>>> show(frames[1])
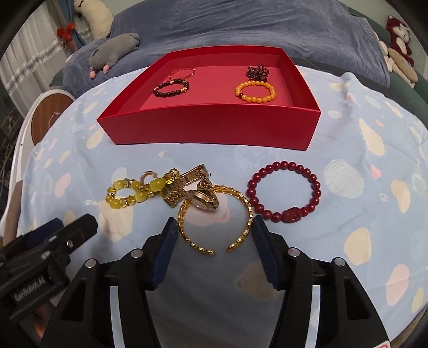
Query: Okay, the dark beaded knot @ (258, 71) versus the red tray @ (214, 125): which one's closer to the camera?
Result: The red tray
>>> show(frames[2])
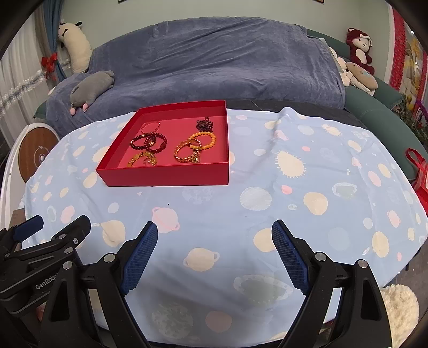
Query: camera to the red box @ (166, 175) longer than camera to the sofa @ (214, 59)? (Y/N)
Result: N
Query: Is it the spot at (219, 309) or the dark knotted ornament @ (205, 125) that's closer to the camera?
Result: The spot at (219, 309)
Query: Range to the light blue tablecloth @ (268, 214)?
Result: 22.7 centimetres
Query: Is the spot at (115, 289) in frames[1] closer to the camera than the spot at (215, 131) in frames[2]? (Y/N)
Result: Y
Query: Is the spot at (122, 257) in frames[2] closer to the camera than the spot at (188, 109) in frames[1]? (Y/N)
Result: Y
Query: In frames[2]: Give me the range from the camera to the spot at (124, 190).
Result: 27.2 centimetres
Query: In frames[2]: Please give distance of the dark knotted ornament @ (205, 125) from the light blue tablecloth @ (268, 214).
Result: 24.9 centimetres
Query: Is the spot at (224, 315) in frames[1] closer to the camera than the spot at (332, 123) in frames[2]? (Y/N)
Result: Y
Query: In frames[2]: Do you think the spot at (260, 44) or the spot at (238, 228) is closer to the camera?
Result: The spot at (238, 228)
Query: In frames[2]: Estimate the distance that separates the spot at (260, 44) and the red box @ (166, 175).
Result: 131.2 centimetres
